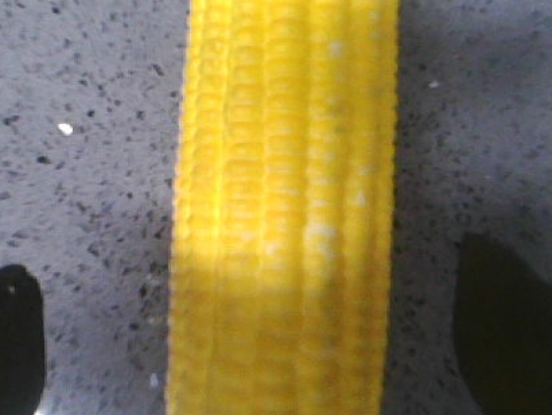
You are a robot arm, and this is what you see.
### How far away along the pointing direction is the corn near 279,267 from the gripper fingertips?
12 millimeters.

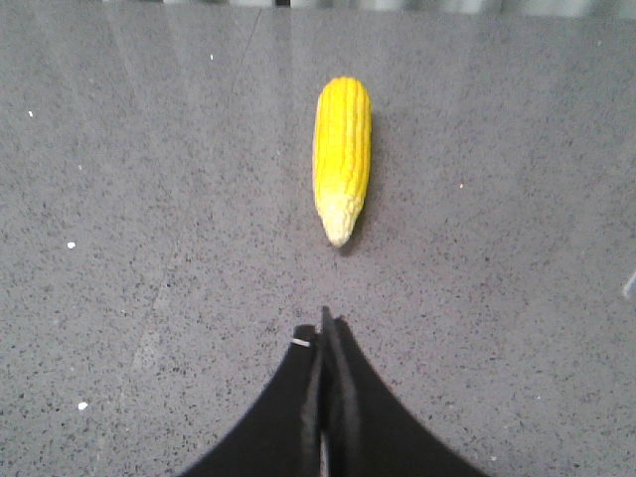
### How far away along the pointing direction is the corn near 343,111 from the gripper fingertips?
324 millimeters.

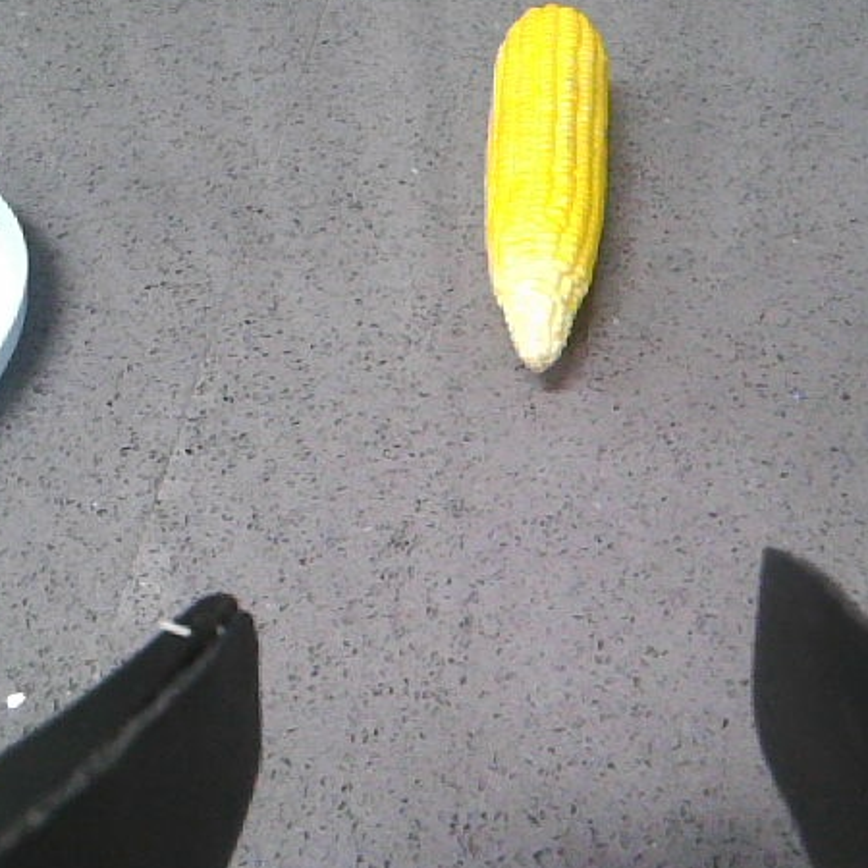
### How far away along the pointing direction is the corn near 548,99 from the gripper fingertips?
294 millimeters.

